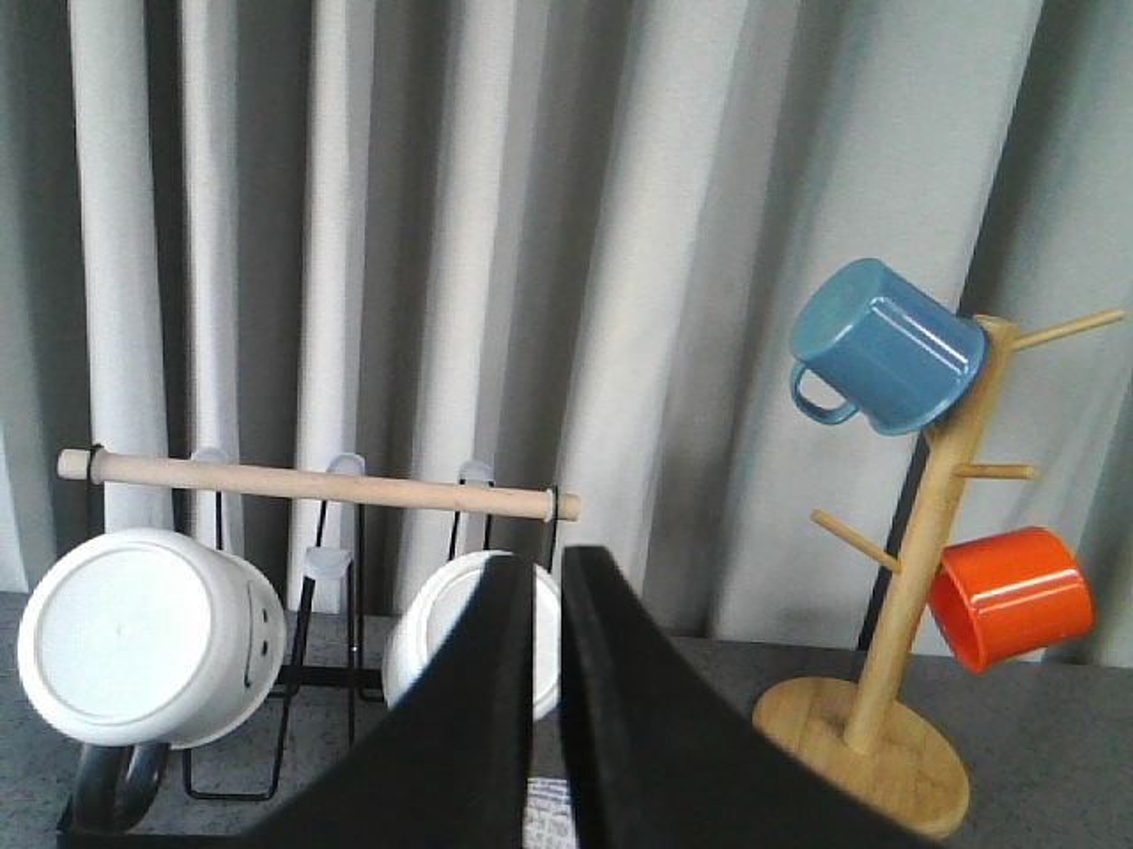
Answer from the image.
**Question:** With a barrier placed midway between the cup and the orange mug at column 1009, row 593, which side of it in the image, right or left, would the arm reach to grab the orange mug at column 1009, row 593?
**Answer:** Right.

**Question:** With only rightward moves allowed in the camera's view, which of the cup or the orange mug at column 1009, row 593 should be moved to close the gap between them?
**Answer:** The cup.

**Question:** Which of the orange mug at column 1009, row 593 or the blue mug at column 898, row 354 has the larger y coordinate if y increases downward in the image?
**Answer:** The orange mug.

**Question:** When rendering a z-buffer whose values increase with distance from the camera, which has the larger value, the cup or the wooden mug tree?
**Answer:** The wooden mug tree.

